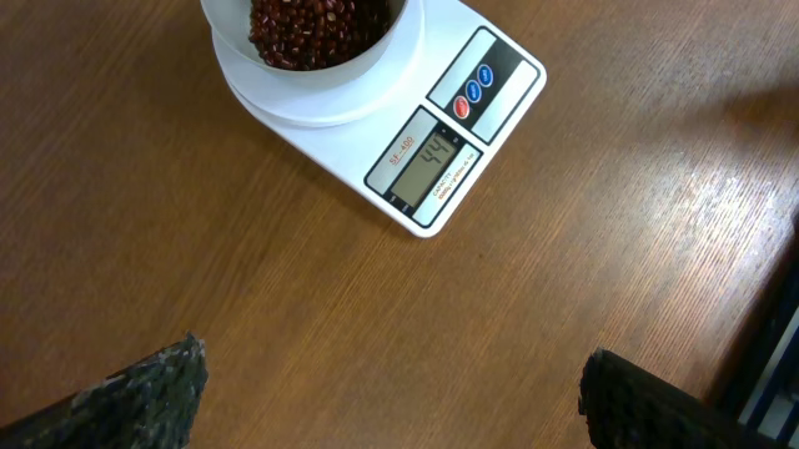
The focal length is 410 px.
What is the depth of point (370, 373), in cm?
28.4
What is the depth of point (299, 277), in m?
0.291
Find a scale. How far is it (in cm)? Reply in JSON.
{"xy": [406, 129], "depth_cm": 28.0}
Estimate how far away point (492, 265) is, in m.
0.291
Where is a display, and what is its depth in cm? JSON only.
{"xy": [437, 154], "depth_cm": 28.1}
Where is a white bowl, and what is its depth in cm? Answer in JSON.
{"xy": [234, 18], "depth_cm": 25.2}
